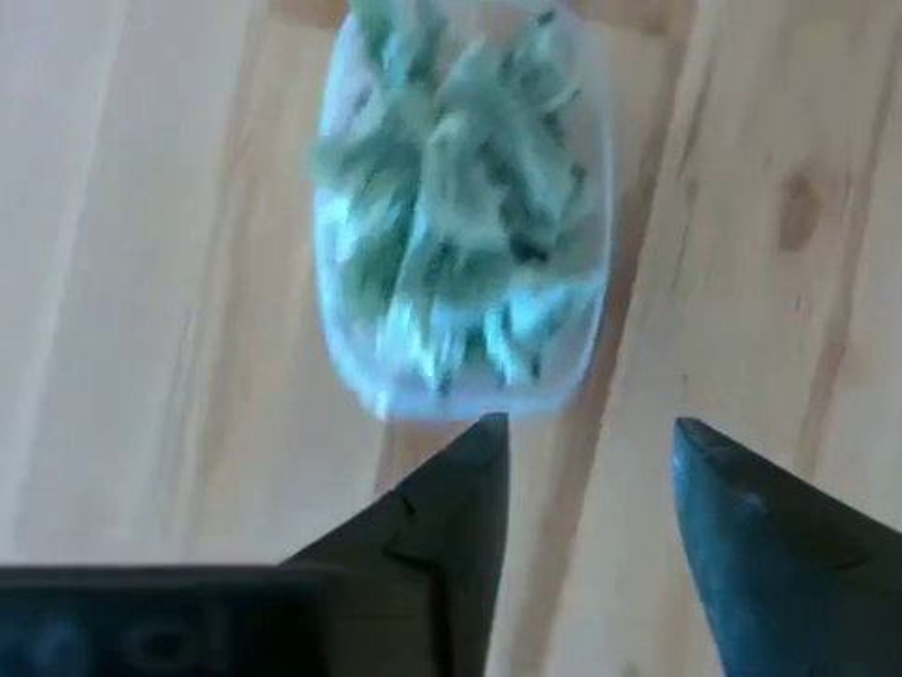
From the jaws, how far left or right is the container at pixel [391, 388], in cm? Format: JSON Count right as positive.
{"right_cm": -6.2}
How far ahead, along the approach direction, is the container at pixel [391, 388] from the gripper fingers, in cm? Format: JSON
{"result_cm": 9.1}
